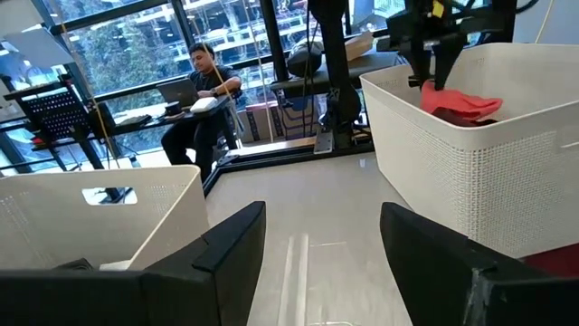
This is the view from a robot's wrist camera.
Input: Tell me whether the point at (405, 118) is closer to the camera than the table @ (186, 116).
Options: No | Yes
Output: Yes
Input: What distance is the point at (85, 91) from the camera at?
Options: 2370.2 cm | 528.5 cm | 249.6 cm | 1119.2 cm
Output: 249.6 cm
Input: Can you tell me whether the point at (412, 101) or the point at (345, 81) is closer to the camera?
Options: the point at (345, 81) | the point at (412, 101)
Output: the point at (412, 101)
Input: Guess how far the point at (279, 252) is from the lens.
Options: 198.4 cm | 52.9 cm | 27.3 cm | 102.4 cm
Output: 52.9 cm
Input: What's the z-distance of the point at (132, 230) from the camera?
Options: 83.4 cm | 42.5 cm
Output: 42.5 cm
